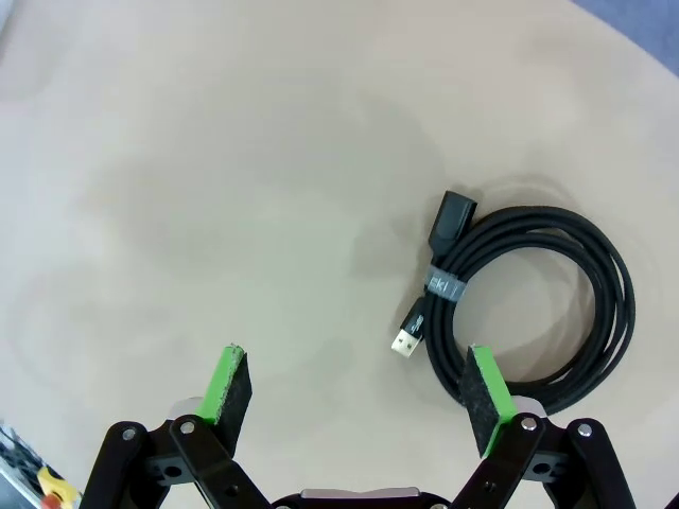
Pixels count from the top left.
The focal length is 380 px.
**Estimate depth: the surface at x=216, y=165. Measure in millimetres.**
The camera is 225 millimetres from the surface at x=216, y=165.

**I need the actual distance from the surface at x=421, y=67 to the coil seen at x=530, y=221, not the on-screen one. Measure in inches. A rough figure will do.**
approx 4 inches

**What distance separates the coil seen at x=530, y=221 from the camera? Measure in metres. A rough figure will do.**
0.18 metres or so.

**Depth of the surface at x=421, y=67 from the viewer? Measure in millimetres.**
The surface at x=421, y=67 sits about 196 millimetres away.

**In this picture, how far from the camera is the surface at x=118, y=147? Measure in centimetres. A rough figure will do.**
24 centimetres from the camera.

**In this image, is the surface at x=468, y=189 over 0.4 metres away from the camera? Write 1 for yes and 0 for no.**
0

